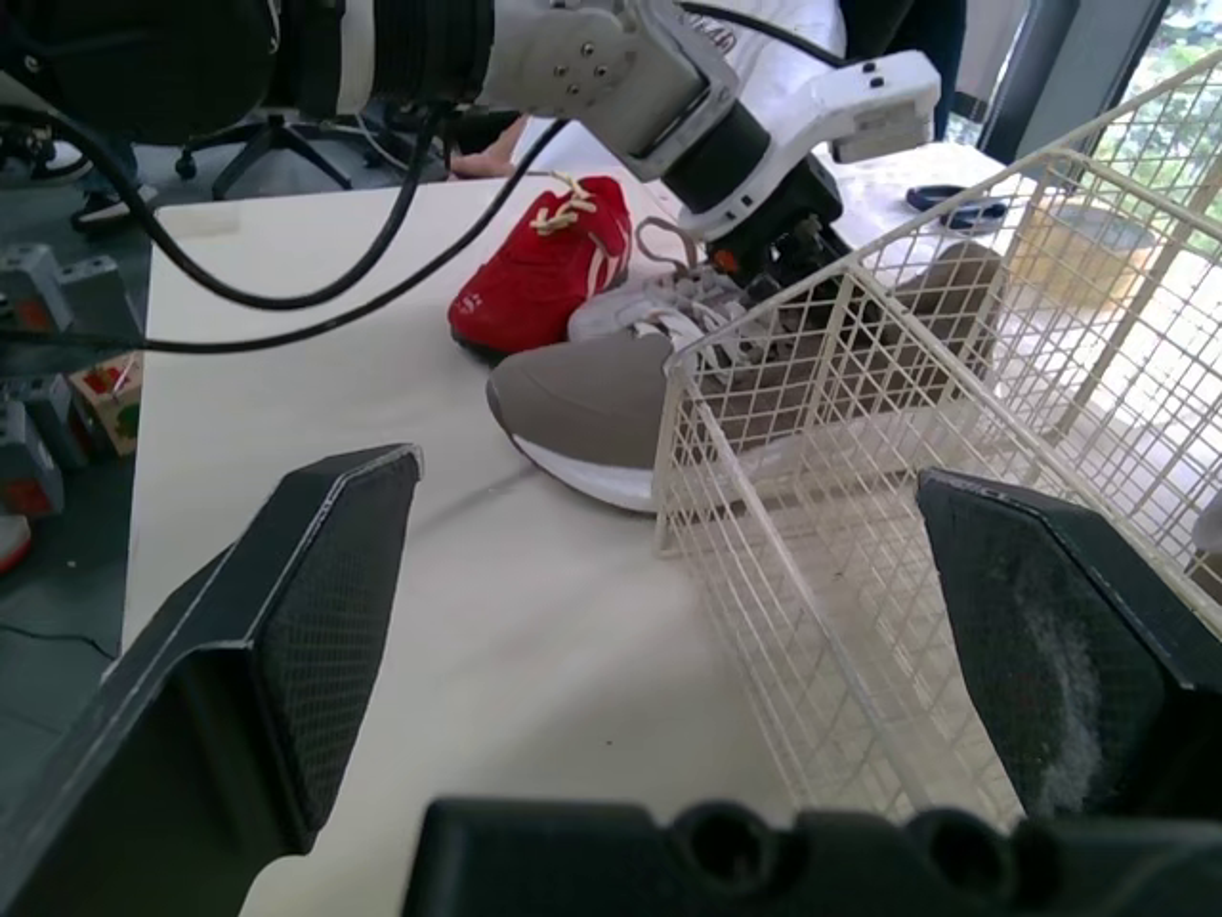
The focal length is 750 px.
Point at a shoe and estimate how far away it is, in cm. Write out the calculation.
Position in the image: (566, 253)
Endpoints: (510, 235), (580, 305)
Size in the image = sqrt((580 - 510)**2 + (305 - 235)**2) = 99 px
Physical size ~ 6.0 cm
Distance = focal length * physical size / size in the image = 750 * 6.0 / 99 = 45.5 cm
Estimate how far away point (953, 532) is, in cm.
9.2
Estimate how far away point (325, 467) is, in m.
0.082
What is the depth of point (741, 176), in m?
0.322
